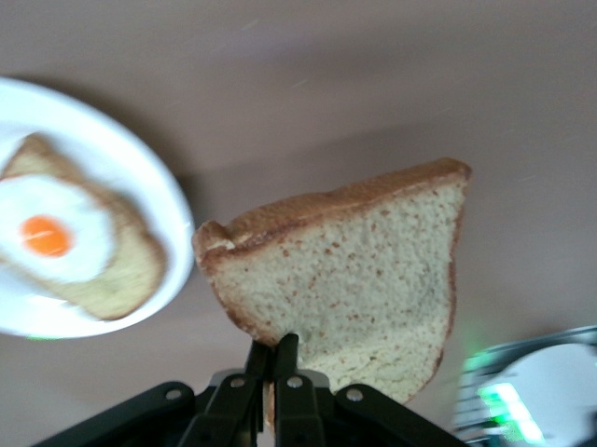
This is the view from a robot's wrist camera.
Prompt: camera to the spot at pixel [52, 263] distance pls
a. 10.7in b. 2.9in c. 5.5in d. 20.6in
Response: a

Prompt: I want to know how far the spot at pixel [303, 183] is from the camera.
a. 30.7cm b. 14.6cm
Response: a

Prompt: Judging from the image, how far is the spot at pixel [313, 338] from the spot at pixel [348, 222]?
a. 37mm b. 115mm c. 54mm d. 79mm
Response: c

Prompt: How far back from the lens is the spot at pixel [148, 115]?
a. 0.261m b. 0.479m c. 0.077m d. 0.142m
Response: a

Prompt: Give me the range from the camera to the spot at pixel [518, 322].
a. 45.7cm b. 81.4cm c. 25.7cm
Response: a

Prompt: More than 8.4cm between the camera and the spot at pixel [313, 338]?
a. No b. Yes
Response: b

